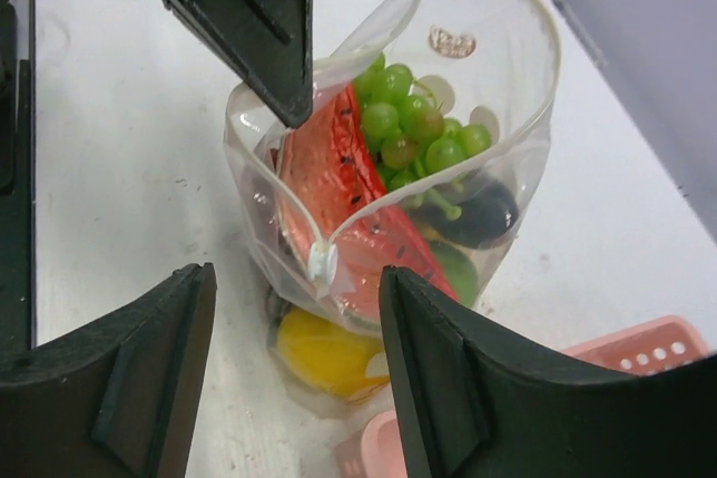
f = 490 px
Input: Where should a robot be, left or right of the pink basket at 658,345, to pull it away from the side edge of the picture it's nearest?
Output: left
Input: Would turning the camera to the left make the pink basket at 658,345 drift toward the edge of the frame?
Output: yes
